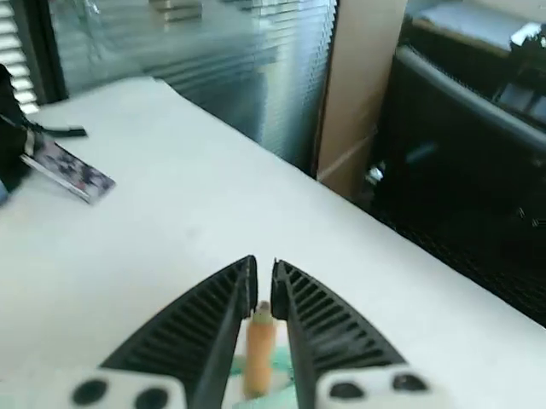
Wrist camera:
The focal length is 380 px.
For this image, is the camera closer to the point at [184, 31] or not, when compared with the point at [250, 149]?
Answer:
No.
How far back from the lens is the point at [135, 31]?
Answer:
70.7 cm.
Which is further into the scene, the point at [340, 112] or the point at [289, 269]?
Answer:
The point at [340, 112].
Is the separation between the point at [134, 65] and the camera under 60 cm?
Answer:
No.
For this image, determine the depth of the point at [252, 229].
Answer:
49.7 cm.
